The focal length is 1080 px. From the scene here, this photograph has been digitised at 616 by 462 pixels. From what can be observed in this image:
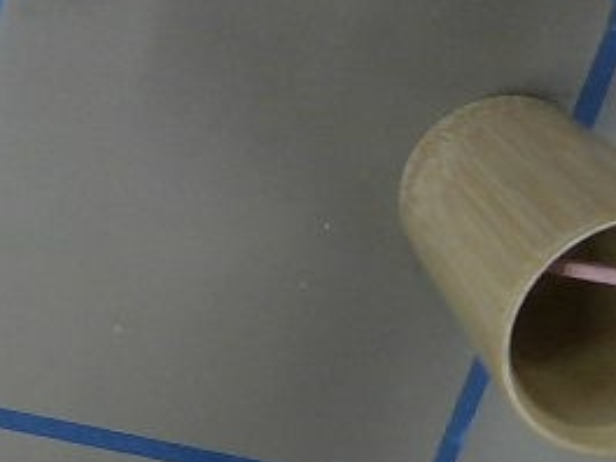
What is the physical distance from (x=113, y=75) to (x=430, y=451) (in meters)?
0.22

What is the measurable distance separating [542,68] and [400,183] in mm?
70

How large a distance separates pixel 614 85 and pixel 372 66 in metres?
0.10

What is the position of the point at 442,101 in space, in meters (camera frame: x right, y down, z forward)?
(0.052, -0.051, 0.431)

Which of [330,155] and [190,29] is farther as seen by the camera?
[330,155]

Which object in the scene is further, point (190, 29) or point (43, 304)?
point (43, 304)

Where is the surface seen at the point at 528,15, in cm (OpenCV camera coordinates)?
(8.3, -8.2, 42.3)

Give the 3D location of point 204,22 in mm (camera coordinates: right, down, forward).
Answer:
(-39, -79, 406)

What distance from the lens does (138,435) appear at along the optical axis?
0.47 m

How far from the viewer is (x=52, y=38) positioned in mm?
400

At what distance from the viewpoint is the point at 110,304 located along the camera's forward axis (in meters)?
0.45

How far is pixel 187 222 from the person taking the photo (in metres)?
0.44

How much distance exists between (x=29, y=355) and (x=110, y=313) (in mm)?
40

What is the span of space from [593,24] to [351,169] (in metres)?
0.11

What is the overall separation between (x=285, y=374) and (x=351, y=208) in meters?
0.08

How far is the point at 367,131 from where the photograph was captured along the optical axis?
1.416 feet

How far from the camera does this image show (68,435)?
1.529 ft

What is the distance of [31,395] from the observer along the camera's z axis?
17.96 inches

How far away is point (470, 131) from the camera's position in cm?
41.0

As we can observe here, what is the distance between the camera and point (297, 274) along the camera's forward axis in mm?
451

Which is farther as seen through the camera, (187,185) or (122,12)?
(187,185)
